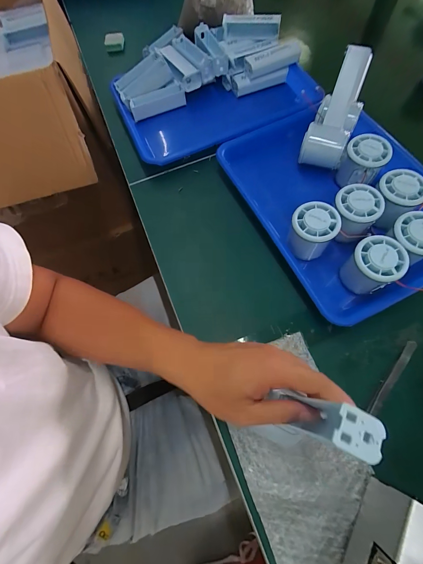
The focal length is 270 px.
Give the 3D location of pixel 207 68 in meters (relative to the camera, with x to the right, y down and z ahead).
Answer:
(-0.007, -0.378, 0.487)

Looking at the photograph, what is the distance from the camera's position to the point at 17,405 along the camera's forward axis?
0.751 feet

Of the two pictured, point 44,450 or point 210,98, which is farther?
point 210,98

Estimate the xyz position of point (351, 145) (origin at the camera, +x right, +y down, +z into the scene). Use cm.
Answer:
(19.7, -19.2, 38.5)

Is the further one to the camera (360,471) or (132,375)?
(132,375)

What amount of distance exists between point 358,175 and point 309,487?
388 millimetres

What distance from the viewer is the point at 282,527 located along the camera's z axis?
269 mm

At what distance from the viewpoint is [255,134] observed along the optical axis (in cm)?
46.5

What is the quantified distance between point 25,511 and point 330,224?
1.308 ft

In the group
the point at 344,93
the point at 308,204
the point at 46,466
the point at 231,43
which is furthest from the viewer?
the point at 231,43

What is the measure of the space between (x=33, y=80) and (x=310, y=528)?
0.68 meters

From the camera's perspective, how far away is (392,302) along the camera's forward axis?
330 mm

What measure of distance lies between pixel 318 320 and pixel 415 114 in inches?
21.40

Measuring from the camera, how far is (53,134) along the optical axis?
43.2cm

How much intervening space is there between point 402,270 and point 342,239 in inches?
3.29

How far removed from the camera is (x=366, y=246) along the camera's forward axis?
32.0cm

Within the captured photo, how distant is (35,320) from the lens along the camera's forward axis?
0.32 m

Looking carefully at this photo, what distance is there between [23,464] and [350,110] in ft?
1.86

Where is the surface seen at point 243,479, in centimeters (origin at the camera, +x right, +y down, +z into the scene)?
(3.3, 20.3, 28.2)

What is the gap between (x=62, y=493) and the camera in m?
0.25

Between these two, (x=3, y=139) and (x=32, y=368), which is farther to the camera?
(x=3, y=139)

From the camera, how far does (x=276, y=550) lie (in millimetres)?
263

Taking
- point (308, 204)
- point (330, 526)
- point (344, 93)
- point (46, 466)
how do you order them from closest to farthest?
point (46, 466) < point (330, 526) < point (308, 204) < point (344, 93)
